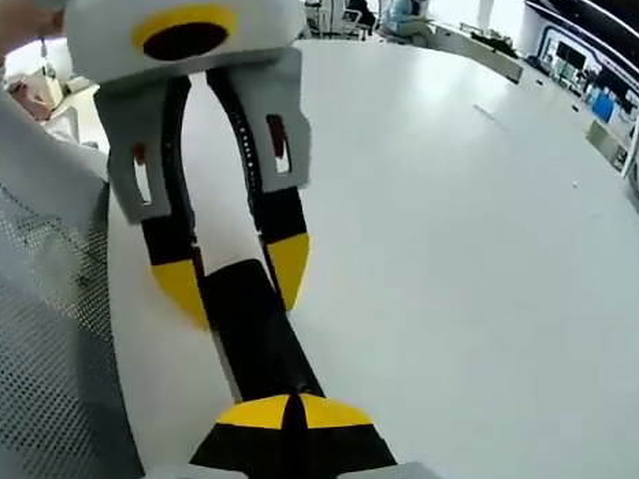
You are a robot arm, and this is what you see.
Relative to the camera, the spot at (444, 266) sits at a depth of 7.7 inches.
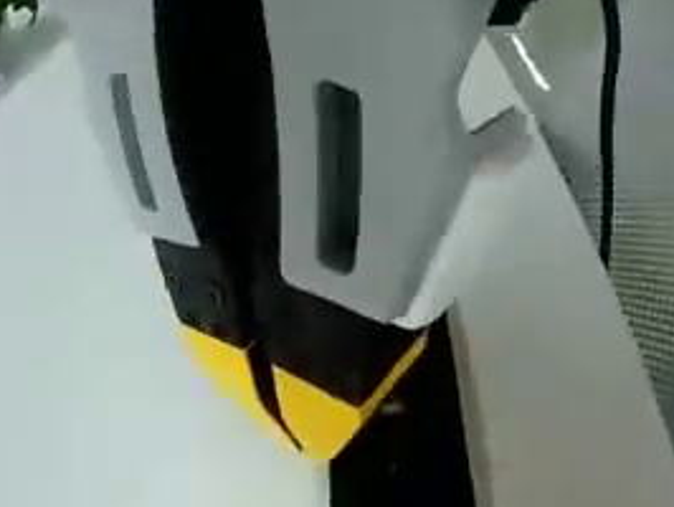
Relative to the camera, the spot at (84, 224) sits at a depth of 9.9 inches.
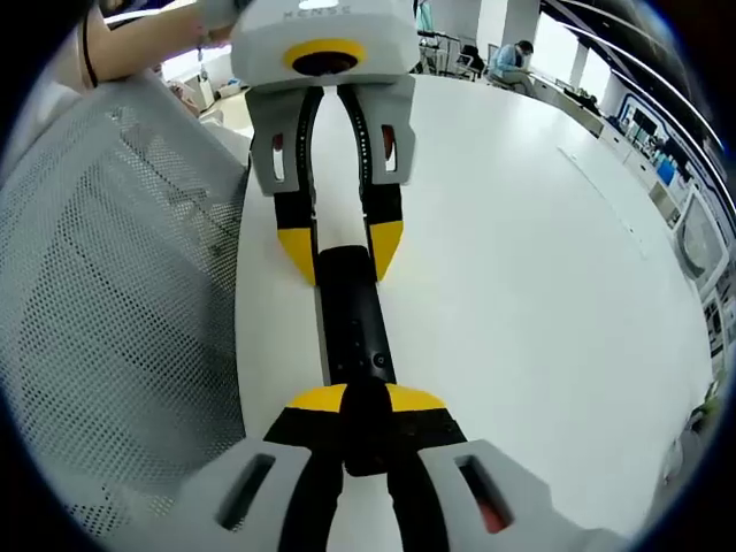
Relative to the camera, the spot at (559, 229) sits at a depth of 8.2 inches.
